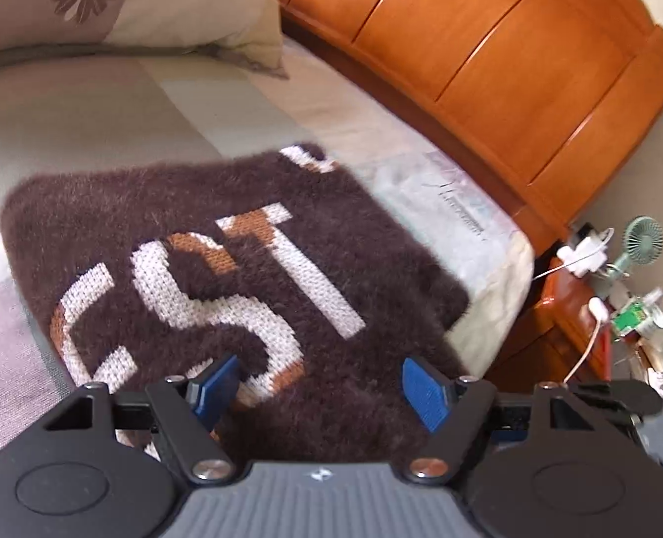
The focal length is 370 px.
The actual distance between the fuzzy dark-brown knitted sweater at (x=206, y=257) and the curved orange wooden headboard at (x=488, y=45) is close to 751mm.
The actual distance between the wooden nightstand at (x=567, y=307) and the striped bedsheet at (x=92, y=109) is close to 767mm.
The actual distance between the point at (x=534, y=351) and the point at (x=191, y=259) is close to 603mm.
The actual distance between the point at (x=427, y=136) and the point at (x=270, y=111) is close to 386mm.
